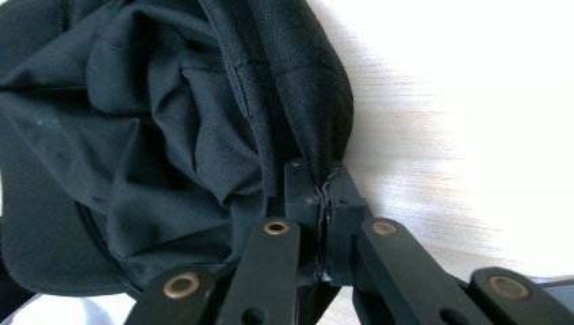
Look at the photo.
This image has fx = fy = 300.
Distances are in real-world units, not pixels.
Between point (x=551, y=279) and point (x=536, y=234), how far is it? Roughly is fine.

2 cm

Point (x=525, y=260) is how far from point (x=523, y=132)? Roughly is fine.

5 cm

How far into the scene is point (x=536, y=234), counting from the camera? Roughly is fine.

12 cm

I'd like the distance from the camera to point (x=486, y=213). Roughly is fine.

13 cm

